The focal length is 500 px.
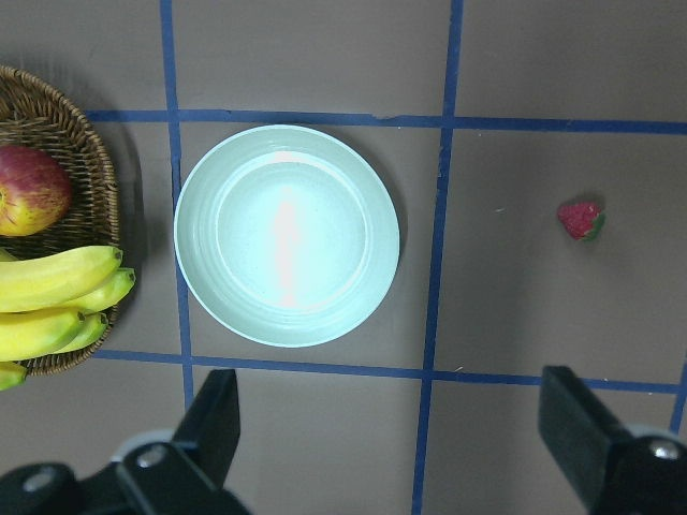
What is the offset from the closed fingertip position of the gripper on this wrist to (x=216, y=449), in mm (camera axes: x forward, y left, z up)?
(-37, 44, -8)

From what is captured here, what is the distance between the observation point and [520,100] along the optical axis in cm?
41.6

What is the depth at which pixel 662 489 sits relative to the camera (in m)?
0.086

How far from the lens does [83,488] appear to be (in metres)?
0.098

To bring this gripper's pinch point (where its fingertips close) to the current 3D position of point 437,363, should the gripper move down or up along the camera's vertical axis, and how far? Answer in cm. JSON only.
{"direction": "down", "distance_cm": 6.4}

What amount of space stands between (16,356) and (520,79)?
0.468 metres

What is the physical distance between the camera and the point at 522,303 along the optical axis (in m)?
0.459

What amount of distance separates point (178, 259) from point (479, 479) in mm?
367

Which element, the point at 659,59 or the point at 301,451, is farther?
the point at 301,451

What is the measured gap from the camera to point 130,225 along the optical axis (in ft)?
1.537

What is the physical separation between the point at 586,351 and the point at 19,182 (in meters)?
0.510

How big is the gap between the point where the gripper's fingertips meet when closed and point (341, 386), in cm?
34.8

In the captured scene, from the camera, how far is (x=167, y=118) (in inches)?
17.37

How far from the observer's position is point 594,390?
476mm

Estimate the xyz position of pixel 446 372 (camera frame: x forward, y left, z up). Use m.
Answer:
(0.483, -0.090, -0.112)

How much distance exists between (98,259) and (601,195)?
0.415 m

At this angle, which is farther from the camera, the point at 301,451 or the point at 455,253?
the point at 301,451

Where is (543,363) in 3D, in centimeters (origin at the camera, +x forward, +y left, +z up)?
(47.2, -18.0, -10.1)

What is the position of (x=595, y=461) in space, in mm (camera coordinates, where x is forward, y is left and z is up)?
(110, -54, -45)

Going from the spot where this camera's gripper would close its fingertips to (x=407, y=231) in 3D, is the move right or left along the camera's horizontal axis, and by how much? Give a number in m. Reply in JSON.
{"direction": "right", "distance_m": 0.038}

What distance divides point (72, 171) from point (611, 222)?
481 mm

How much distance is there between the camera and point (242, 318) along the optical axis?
1.524 feet

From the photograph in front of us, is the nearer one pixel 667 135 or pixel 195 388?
pixel 667 135

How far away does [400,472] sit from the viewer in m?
0.515

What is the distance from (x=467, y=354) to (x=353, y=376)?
0.366 ft
